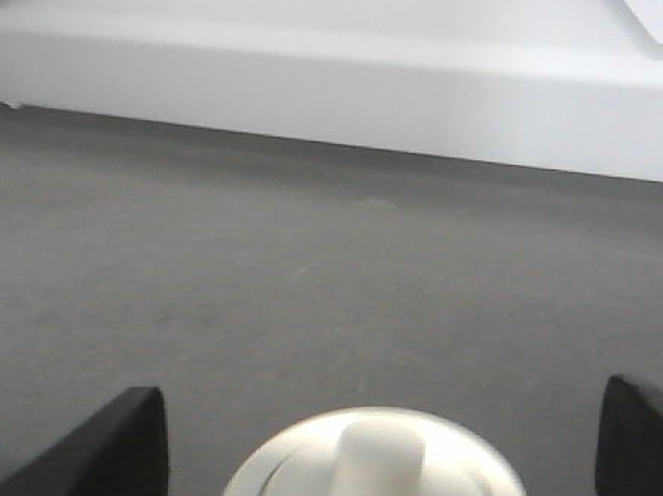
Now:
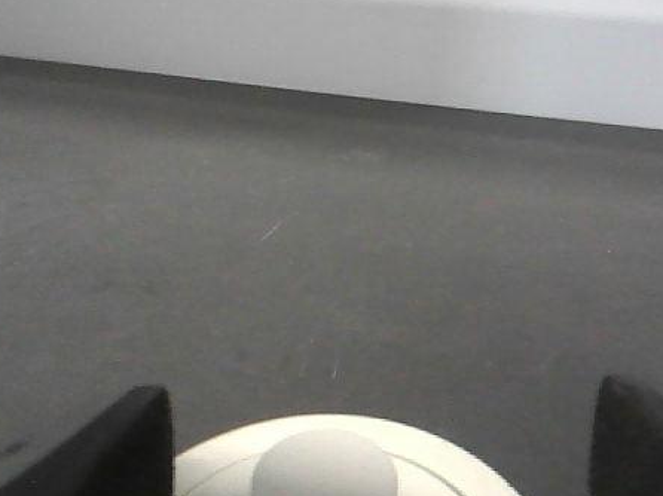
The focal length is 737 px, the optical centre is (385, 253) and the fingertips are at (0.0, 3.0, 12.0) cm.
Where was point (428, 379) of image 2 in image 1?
[438, 395]
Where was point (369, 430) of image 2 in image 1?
[401, 421]
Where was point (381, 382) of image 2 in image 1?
[399, 397]
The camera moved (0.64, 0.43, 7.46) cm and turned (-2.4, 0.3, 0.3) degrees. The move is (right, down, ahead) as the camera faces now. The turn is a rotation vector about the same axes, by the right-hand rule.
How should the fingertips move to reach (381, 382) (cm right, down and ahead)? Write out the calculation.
Same point in image 1: (399, 397)
Lens distortion: small
Without the rotation = (399, 397) rotated by (2.4, -0.3, -0.3) degrees = (396, 365)
Shift in y = 365 − 382 = -17 px
Pixels from centre = 365 − 253 = 112 px
Depth = (focal length × move down − pixels from centre × move ahead) / shift = (737 × 0.43 − 112 × 7.46) / (-17) = (316.91 − 835.52) / (-17) = -518.61 / (-17) = 30.5 cm
Right of the camera = (x − centre x) × depth / focal length = (381 − 385) × 30.5 / 737 = -0.2 cm
Down from the camera = (y − centre y) × depth / focal length = (382 − 253) × 30.5 / 737 = 5.3 cm
From the fingertips = (right, down, depth) − fingertips = (-0.2, 5.3, 30.5) − (0.0, 3.0, 12.0) = (-0.2, 2.3, 18.5) cm
Between the fingers? no
